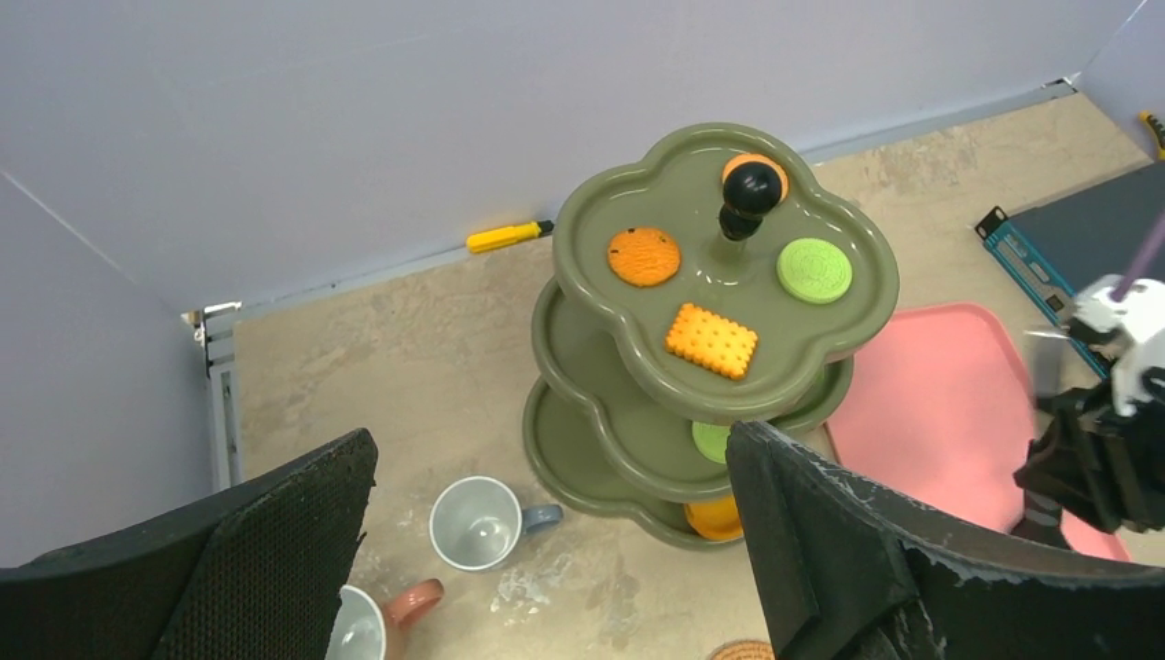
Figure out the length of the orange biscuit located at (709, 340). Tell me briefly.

Approximately 47 mm.

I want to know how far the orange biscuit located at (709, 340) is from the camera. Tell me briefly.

Around 326 mm.

